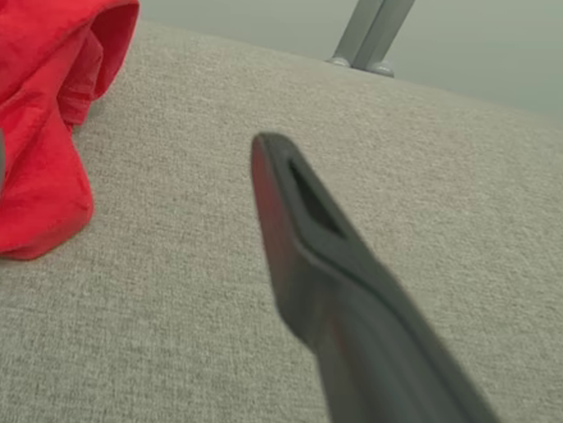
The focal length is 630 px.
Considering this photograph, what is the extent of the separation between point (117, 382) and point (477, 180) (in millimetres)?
254

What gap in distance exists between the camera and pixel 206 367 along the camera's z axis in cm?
22.6

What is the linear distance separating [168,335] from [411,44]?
655mm

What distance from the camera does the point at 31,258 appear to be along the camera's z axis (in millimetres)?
222

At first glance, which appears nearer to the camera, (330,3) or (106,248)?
(106,248)

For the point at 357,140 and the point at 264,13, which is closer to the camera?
the point at 357,140

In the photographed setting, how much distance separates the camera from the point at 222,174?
0.991ft

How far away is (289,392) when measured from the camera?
23.4cm

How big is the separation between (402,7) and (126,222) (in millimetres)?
602

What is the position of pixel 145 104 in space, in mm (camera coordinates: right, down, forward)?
(-69, -55, 320)

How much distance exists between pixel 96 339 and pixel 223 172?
11.5cm

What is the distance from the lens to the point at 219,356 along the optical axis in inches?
9.10

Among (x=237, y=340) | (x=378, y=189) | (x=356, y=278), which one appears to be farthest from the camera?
(x=378, y=189)

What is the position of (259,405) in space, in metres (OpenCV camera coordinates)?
(-0.009, 0.065, 0.225)

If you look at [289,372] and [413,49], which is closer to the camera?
[289,372]

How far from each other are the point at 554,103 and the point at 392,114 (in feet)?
1.756

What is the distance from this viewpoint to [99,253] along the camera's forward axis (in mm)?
238

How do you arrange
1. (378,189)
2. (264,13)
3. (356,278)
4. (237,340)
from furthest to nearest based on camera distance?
(264,13)
(378,189)
(237,340)
(356,278)

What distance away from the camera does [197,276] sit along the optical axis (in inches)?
9.91

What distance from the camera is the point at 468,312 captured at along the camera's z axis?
30.0 centimetres

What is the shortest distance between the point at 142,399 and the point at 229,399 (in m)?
0.030

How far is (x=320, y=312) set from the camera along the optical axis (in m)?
0.090

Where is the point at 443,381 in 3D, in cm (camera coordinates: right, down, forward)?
(1.7, 1.8, 7.8)
